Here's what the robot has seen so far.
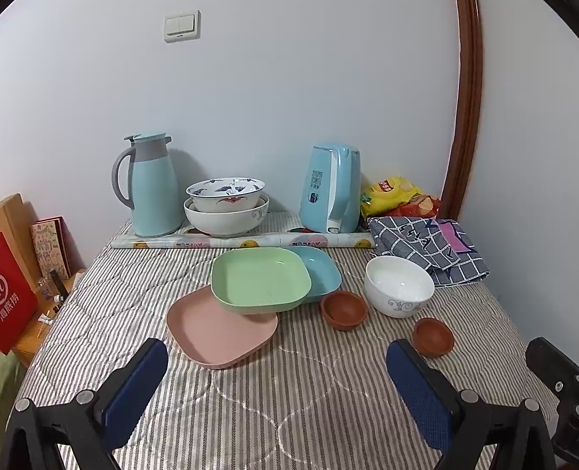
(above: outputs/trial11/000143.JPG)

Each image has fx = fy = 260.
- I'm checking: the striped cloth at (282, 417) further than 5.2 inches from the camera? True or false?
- True
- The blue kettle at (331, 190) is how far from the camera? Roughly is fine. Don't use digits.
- Twenty-two inches
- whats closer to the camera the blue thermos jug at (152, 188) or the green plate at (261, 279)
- The green plate
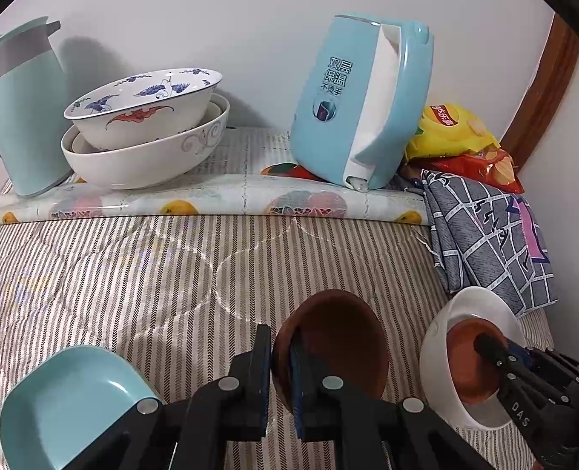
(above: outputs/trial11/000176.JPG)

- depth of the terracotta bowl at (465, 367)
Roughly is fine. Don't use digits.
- Six inches
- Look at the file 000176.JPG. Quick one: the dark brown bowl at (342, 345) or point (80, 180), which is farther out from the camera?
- Point (80, 180)
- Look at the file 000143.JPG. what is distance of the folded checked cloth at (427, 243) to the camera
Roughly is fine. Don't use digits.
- Twenty-one inches
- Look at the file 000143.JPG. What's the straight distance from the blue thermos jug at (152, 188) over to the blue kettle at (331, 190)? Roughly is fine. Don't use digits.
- Fifteen inches
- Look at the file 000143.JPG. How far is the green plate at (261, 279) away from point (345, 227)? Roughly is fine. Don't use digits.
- Eleven inches
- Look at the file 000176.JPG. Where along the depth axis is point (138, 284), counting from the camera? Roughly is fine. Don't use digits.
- Eight inches
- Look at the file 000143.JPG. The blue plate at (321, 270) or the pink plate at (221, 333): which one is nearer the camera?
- The pink plate
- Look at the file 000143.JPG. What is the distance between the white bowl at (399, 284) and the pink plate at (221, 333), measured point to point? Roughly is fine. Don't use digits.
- Twelve inches
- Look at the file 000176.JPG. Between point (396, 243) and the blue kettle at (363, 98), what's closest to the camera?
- The blue kettle at (363, 98)
